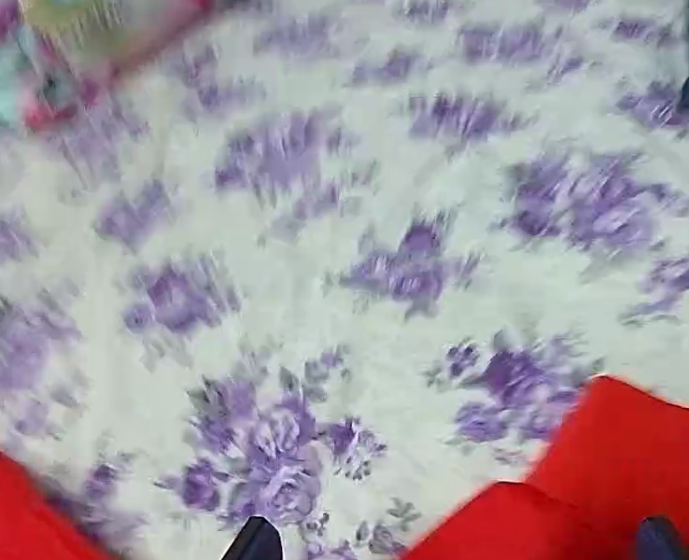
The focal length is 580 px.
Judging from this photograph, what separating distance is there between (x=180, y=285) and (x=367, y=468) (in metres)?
0.115

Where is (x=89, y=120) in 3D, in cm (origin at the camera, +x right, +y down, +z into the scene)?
(-16.9, -10.8, 34.2)

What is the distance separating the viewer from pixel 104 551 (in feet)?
0.539

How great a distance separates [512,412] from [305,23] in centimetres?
32.2

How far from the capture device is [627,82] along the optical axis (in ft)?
0.842

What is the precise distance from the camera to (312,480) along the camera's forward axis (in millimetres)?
161

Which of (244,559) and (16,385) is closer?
(244,559)

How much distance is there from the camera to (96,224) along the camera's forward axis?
27.4cm

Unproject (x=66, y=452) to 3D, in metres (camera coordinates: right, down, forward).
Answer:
(-0.107, 0.059, 0.192)

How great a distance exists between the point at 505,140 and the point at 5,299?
25.2cm

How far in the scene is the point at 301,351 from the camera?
19.3cm

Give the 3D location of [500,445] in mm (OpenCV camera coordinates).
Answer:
(43, 46, 152)

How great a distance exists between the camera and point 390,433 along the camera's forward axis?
0.164 metres

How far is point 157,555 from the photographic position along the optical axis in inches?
6.25

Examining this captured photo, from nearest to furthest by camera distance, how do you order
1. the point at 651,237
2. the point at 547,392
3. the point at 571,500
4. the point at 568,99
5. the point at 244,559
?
the point at 244,559, the point at 571,500, the point at 547,392, the point at 651,237, the point at 568,99

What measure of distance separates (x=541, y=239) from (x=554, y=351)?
4.9 cm

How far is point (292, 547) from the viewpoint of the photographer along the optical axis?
149 mm

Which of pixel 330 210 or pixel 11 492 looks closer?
pixel 11 492

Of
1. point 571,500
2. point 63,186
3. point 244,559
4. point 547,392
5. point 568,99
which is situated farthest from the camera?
point 63,186

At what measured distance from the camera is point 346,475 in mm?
159

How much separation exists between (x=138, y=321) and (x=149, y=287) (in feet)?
0.057

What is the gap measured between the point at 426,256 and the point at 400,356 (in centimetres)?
4.3
